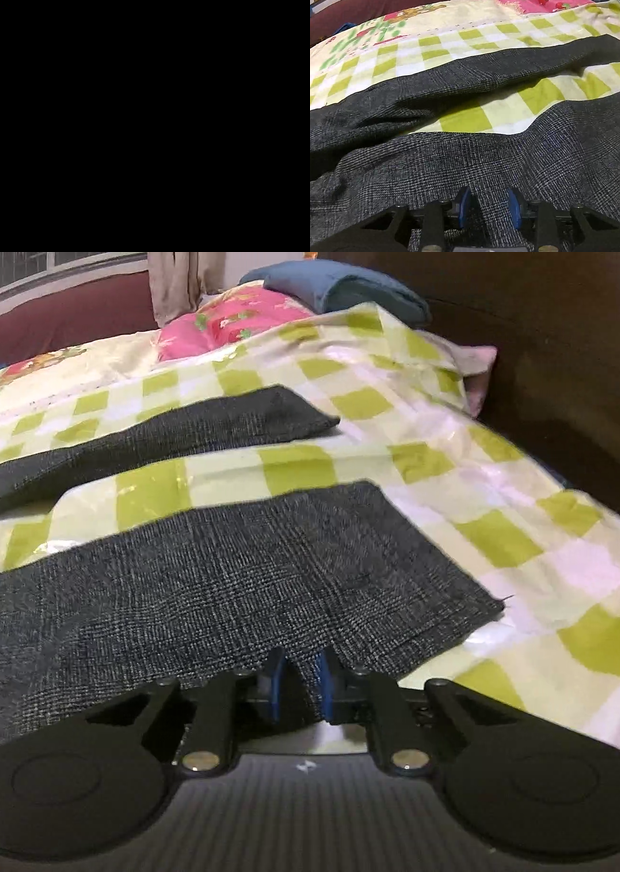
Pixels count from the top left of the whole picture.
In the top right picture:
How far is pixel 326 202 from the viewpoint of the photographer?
0.149 m

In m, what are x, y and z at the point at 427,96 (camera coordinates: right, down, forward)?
(-0.044, -0.034, 0.230)

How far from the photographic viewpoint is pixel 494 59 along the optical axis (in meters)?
0.301

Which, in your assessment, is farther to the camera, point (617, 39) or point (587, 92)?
point (617, 39)

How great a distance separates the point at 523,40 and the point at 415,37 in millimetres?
292

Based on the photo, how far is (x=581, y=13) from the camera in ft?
1.602

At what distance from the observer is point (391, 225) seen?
74mm

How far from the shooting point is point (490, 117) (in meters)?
0.232

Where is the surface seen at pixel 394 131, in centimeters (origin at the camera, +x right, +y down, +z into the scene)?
(-7.9, 0.5, 21.3)

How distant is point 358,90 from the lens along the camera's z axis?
1.079 ft

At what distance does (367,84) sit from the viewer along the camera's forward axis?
341 millimetres

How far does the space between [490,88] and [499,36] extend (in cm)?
28.0

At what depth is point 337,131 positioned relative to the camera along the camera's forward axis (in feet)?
0.614

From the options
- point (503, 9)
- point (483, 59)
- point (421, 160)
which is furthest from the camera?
point (503, 9)

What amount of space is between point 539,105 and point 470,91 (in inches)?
3.45

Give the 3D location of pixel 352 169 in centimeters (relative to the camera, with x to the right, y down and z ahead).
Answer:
(-11.3, 4.0, 17.2)

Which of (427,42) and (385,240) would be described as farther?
(427,42)

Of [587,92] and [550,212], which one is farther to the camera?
[587,92]

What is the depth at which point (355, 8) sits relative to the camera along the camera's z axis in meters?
1.518

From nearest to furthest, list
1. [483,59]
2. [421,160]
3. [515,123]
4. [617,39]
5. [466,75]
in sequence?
[421,160], [515,123], [466,75], [483,59], [617,39]

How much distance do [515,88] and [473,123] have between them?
8.4 centimetres

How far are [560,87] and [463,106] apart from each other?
0.452 feet

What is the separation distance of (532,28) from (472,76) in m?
0.368
